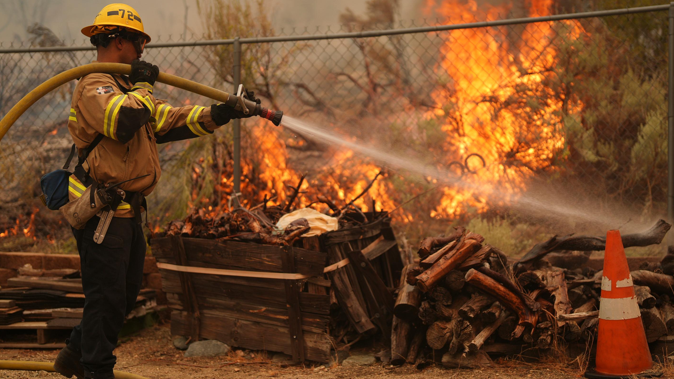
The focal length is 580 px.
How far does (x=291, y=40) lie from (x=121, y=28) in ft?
7.53

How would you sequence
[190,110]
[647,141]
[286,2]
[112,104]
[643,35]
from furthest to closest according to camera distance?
[286,2], [643,35], [647,141], [190,110], [112,104]

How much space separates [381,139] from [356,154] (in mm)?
654

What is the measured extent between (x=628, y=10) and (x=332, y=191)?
3.76 m

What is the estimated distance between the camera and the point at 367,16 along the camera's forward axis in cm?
1172

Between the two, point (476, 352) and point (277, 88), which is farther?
point (277, 88)

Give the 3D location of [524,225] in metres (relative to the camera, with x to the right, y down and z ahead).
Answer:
(2.18, 0.42, 6.68)

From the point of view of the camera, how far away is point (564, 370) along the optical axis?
164 inches

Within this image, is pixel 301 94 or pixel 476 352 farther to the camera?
pixel 301 94

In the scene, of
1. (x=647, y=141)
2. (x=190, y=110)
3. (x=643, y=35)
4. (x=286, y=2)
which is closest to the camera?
(x=190, y=110)

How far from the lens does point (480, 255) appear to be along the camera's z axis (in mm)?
4500

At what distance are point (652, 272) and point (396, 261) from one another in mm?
2180

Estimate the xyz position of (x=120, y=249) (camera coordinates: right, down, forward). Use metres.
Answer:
(-1.32, 0.36, 3.60)

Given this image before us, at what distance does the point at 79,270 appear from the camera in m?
6.06

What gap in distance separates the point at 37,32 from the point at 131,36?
8960 mm

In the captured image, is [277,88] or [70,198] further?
[277,88]

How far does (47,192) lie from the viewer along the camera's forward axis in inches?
143

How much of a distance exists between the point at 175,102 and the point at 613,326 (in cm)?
620

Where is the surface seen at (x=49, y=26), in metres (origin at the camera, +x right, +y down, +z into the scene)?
(-5.53, -3.15, 11.45)

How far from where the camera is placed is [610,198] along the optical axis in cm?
697

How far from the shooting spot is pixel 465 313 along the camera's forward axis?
4300 millimetres

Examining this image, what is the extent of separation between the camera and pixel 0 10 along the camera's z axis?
453 inches

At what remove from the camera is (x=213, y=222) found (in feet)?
17.1
